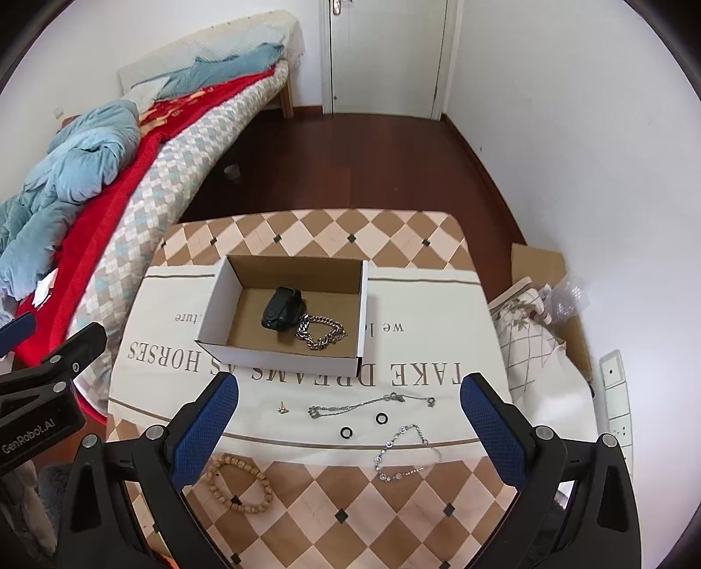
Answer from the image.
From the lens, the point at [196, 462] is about 66 mm away.
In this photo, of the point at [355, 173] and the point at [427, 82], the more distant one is the point at [427, 82].
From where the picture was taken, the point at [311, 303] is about 360 mm away.
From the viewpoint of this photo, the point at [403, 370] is 312 mm away.
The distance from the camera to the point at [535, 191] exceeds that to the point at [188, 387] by 535 mm.
